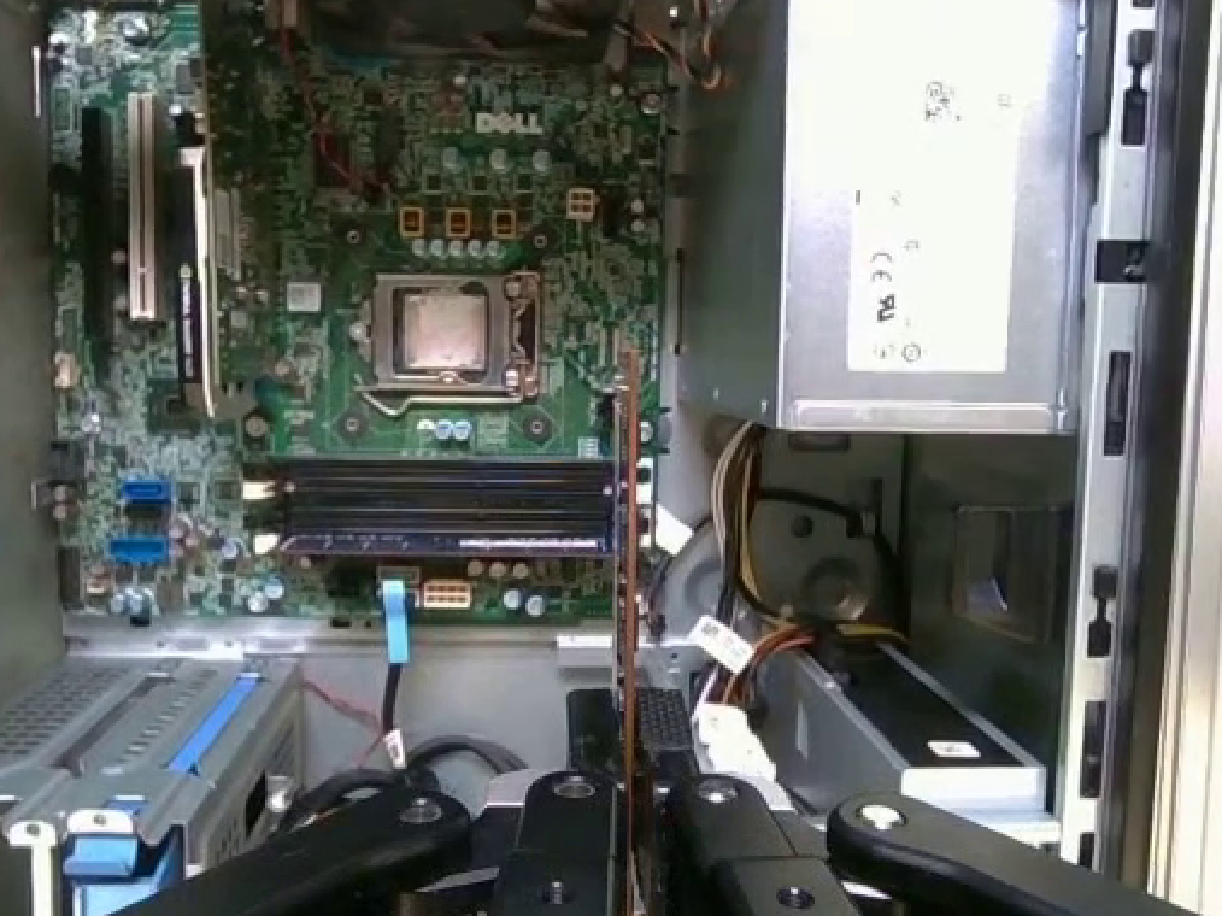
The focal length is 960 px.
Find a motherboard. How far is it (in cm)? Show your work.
Location: (360, 288)
Edges: (53, 291), (661, 304)
Size in the image = √((661 - 53)² + (304 - 291)²) = 608 px
Actual size ≈ 24.4 cm
Depth = focal length · actual size / size in the image = 960 · 24.4 / 608 = 38.5 cm
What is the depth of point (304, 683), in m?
0.413
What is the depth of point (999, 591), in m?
0.259
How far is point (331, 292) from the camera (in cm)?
38.4
